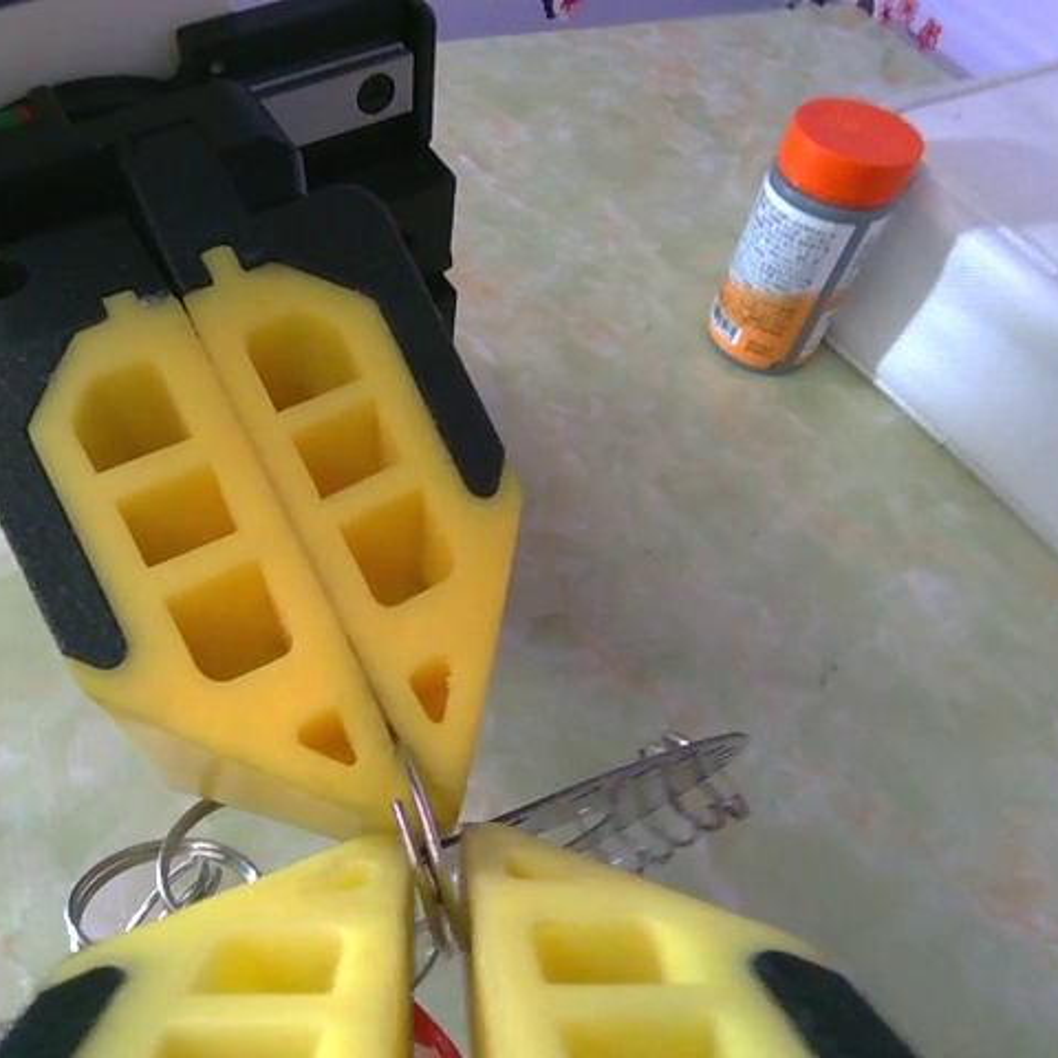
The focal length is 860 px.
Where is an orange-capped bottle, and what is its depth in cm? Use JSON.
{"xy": [847, 159], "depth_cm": 32.3}
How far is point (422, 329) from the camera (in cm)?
10.0
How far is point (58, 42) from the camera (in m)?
0.105
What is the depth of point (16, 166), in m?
0.095
